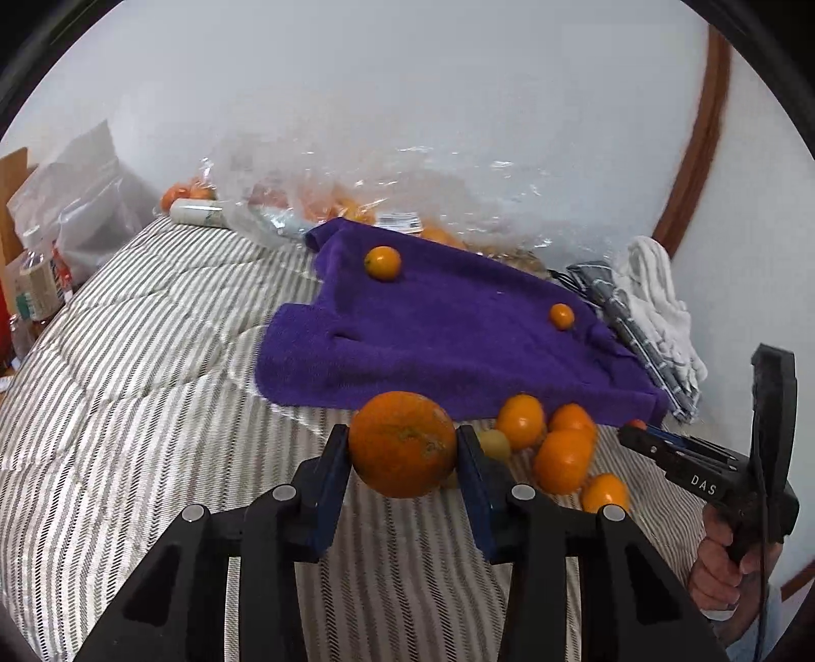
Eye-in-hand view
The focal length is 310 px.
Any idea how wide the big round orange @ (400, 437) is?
3.7 centimeters

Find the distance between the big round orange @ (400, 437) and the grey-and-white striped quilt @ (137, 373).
16.4 centimeters

